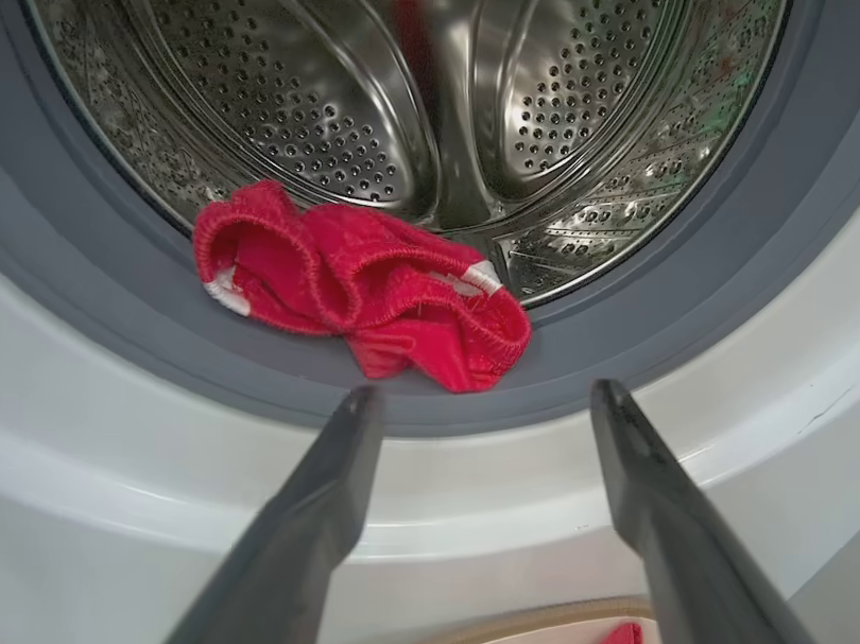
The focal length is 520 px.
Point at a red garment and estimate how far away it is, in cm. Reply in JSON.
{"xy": [360, 292], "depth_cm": 21.3}
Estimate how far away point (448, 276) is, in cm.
23.8
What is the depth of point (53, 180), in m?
0.153
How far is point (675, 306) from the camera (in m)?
0.220
